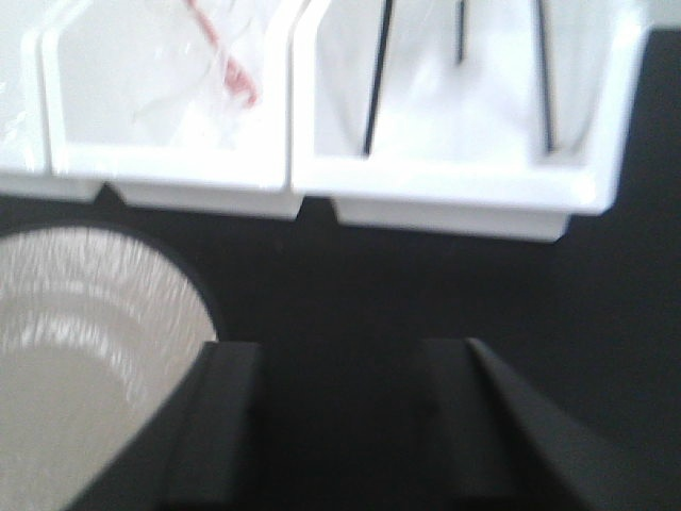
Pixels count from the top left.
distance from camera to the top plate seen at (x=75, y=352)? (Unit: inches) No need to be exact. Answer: about 10 inches
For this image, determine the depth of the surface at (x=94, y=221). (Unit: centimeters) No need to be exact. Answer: about 39 centimeters
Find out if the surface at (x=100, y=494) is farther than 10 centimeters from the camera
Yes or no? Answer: no
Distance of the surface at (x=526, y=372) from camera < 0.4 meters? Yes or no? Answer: yes
